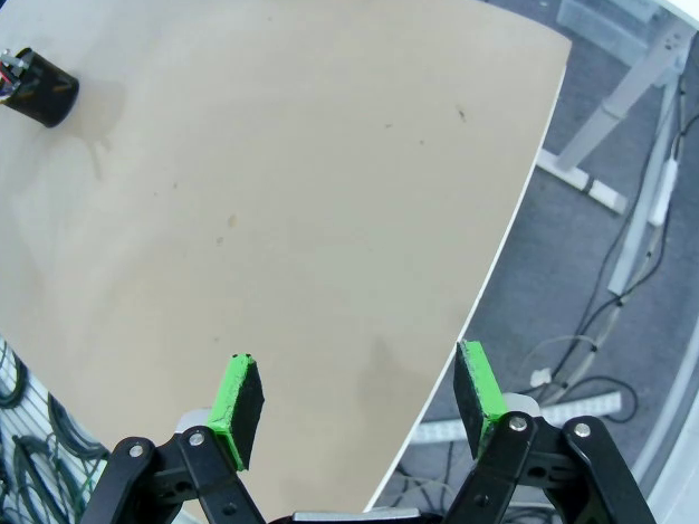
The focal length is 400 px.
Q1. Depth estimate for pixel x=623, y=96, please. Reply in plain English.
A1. 676 mm, roughly.

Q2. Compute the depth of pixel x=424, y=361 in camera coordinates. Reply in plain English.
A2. 316 mm or so.

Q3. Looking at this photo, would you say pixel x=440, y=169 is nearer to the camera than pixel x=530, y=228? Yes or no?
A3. yes

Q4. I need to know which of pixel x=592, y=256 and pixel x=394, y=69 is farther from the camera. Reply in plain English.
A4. Pixel x=592, y=256.

